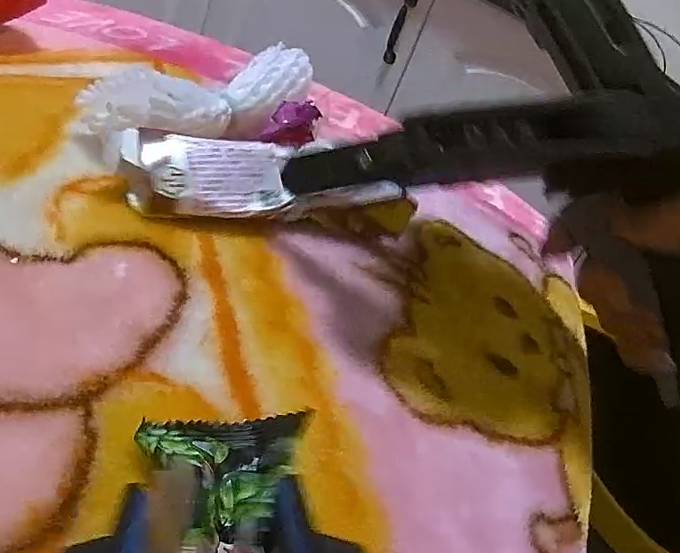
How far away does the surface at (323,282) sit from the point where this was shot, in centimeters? The surface at (323,282) sits about 21.8 cm away.
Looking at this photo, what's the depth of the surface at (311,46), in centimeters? Somewhere near 90.6 cm.
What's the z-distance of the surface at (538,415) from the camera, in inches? The camera is 8.3 in from the surface at (538,415).
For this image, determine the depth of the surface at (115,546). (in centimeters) Roughly 8.2 cm.
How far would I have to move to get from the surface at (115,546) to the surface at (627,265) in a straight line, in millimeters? About 191 mm.
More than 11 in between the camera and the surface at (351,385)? No
